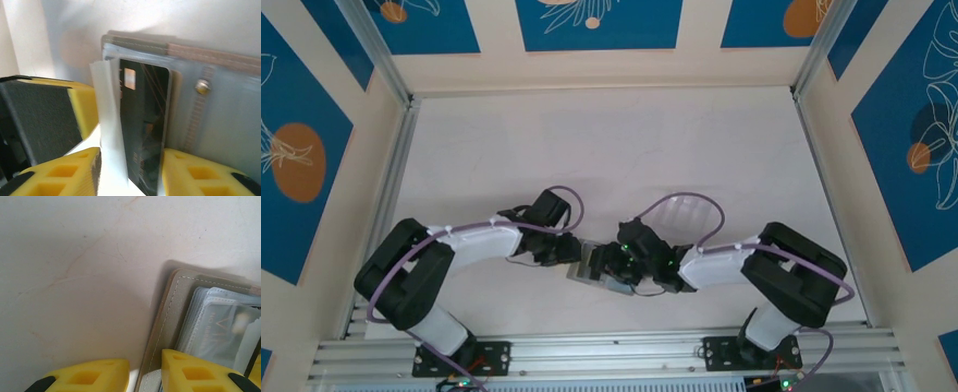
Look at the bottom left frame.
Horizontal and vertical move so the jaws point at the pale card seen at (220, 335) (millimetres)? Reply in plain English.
Move 49 millimetres to the right and 4 millimetres up to align with the pale card seen at (220, 335).

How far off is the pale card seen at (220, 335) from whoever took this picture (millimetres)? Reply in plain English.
It's about 103 millimetres away.

